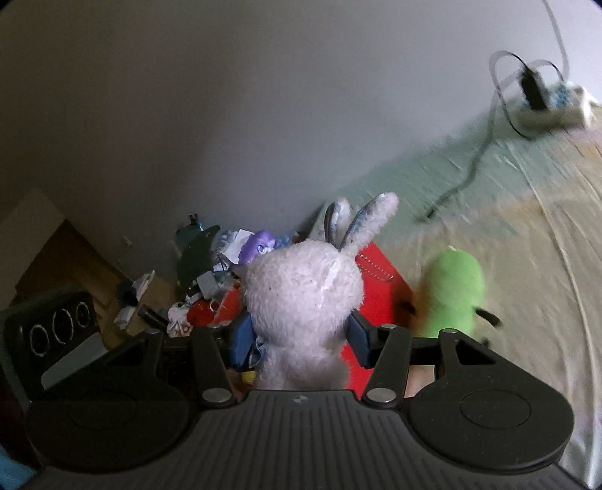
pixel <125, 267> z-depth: 2.19 m.
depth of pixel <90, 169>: 1.22 m.
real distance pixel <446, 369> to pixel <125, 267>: 2.69 m.
